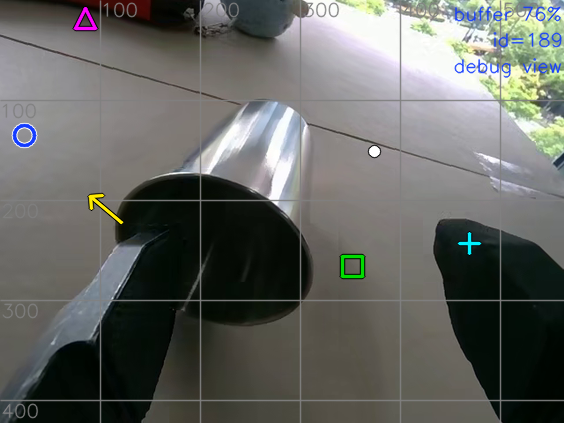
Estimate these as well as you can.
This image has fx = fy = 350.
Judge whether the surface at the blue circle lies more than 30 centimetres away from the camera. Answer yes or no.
no
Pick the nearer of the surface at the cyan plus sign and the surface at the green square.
surface at the cyan plus sign
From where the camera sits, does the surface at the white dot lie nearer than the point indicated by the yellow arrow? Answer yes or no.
no
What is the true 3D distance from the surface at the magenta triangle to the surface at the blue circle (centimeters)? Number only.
16.0
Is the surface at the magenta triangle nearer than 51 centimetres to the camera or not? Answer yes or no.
yes
